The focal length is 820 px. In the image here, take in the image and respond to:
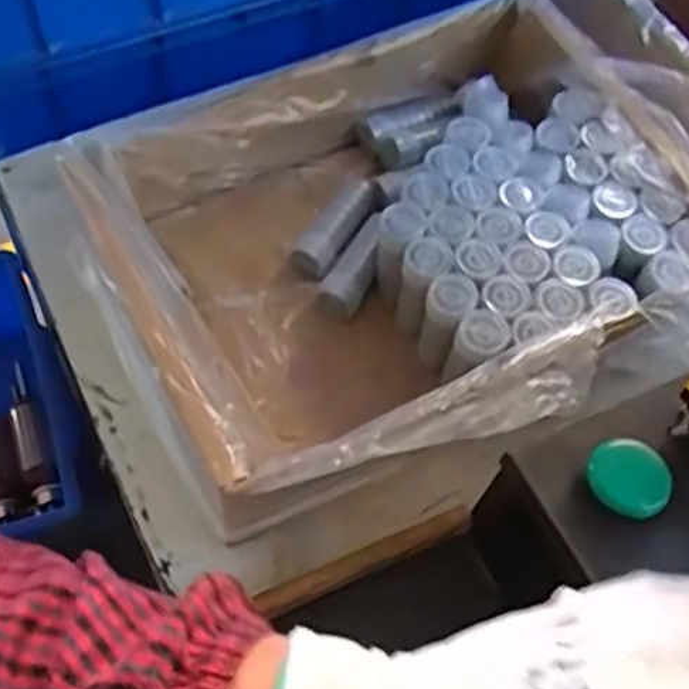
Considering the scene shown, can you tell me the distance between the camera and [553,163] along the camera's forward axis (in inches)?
21.88

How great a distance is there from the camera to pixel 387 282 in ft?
1.820

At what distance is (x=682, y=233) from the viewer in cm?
52.8

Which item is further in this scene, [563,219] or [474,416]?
[563,219]

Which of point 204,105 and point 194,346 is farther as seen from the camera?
point 204,105

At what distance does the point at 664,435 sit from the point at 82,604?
0.295m

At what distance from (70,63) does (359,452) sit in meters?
0.405

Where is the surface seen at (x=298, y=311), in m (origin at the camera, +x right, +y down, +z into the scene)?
(-0.033, -0.023, 0.572)

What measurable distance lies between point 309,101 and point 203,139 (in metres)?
0.082

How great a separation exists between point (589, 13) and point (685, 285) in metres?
0.228

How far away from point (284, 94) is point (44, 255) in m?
0.218

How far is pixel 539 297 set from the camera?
1.633 feet

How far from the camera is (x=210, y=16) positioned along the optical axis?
65.7 cm

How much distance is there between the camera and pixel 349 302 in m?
0.564

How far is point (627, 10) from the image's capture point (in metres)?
0.573

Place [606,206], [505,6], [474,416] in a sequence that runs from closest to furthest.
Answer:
[474,416] < [606,206] < [505,6]

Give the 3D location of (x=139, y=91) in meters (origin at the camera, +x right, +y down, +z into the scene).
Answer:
(-0.174, -0.214, 0.684)

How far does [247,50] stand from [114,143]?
23.8cm

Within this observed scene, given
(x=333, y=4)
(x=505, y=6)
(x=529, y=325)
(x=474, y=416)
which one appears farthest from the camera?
(x=333, y=4)

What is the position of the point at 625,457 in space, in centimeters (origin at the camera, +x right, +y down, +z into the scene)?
(13.3, 5.4, 40.0)

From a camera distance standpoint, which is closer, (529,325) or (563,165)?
(529,325)

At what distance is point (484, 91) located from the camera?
59.1cm

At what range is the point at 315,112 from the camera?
582 mm
